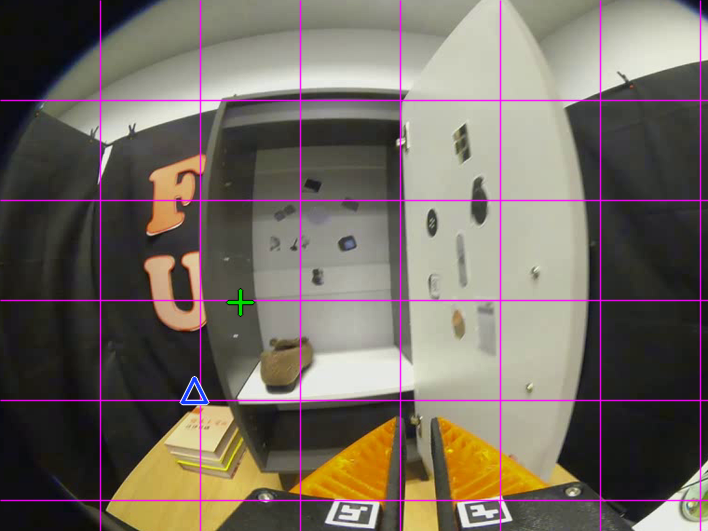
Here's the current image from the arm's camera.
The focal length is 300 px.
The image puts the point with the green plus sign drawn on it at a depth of 60.5 cm.
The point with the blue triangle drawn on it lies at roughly 94.7 cm from the camera.
